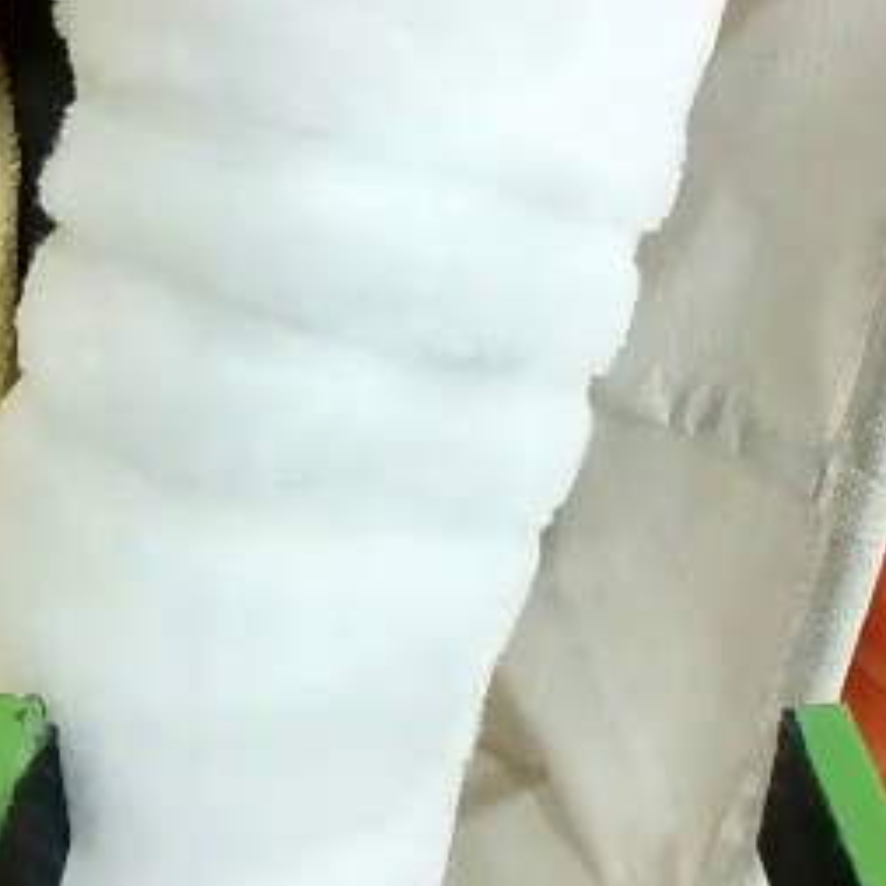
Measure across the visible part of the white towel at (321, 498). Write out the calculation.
Real span ≈ 7.2 cm
Endpoints: (1, 415), (536, 555)
Span in the image = √((536 - 1)² + (555 - 415)²) = 553 px
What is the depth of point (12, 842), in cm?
11.6
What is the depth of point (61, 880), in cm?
13.1
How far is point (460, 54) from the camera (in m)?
0.129
